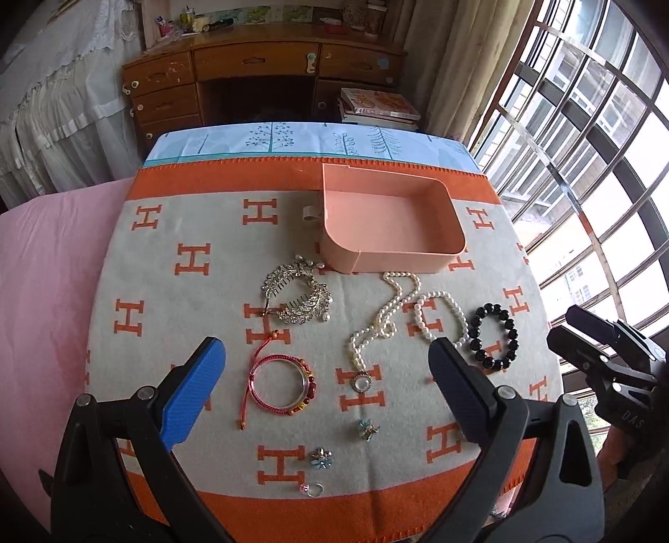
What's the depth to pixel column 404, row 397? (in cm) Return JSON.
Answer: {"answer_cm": 23.7}
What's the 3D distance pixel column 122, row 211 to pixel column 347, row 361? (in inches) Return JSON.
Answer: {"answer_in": 15.4}
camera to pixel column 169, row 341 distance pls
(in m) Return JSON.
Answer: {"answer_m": 0.234}
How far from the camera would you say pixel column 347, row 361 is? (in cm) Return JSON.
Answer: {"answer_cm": 25.1}
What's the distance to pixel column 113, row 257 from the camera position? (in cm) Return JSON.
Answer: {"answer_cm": 26.7}
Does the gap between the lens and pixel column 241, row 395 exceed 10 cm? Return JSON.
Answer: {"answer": true}
